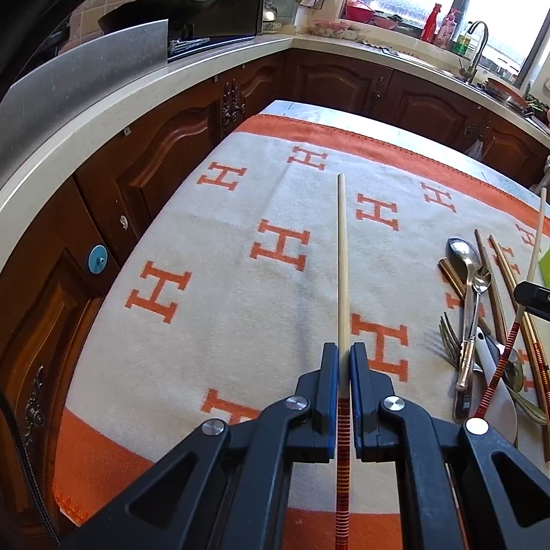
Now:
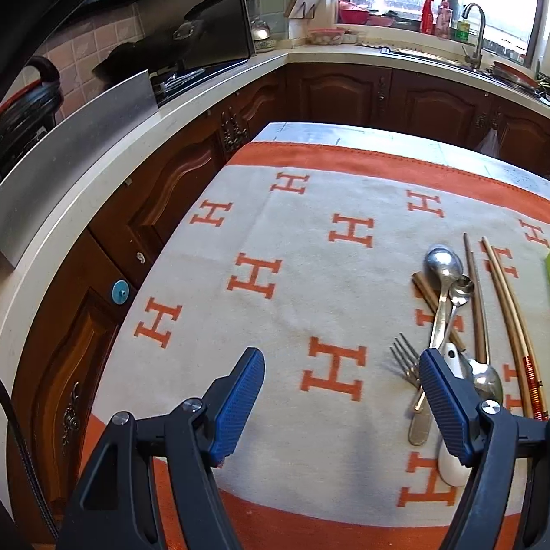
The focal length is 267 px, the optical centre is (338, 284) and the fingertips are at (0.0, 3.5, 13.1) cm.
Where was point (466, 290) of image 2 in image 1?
[486, 279]
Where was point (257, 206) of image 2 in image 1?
[275, 175]
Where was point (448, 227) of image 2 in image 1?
[461, 222]
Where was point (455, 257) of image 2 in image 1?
[473, 249]
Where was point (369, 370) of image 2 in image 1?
[412, 350]
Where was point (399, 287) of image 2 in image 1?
[429, 271]
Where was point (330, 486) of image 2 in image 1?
[390, 476]
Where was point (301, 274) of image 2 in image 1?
[334, 248]
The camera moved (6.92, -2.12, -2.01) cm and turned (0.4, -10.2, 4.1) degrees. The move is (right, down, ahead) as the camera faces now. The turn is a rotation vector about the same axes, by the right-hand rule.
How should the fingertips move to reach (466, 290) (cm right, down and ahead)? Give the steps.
In image 1: (486, 279)
Lens distortion: too large to triangulate
Depth ≈ 23.5 cm
Right of the camera ≈ 12.3 cm
Down from the camera ≈ 0.6 cm
From the fingertips = (right, down, depth) − fingertips = (12.3, 0.6, 23.5) − (0.0, 3.5, 13.1) = (12.3, -2.9, 10.4) cm
Would the fingertips close on that exact spot? no
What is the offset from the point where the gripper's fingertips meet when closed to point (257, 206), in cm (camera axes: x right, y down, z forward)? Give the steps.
In image 1: (275, 175)
Lens distortion: small
With the camera's turn undone = (275, 175) rotated by (-0.4, 10.2, -4.1) degrees = (316, 183)
Shift in x = 316 − 257 = 59 px
Pixels from centre = 316 − 338 = -22 px
Depth = (focal length × move right − pixels from centre × move ahead) / shift = (267 × 6.92 − (-22) × (-2.01)) / 59 = (1847.64 − 44.22) / 59 = 1803.42 / 59 = 30.6 cm
Right of the camera ≈ -9.9 cm
Down from the camera ≈ -9.5 cm
From the fingertips = (right, down, depth) − fingertips = (-9.9, -9.5, 30.6) − (0.0, 3.5, 13.1) = (-9.9, -13.0, 17.5) cm
Would the fingertips close on that exact spot? no
